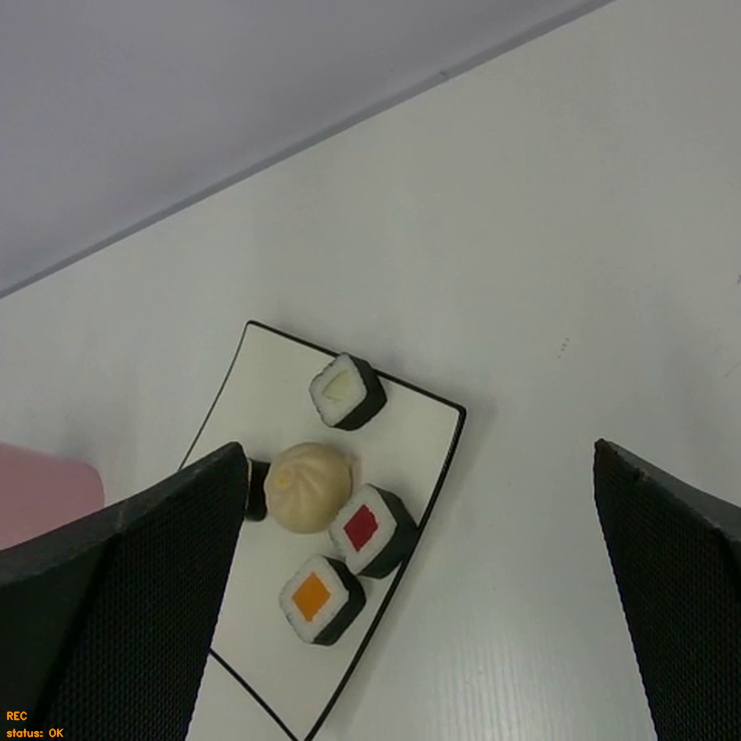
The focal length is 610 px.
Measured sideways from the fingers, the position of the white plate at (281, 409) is 4 inches left.
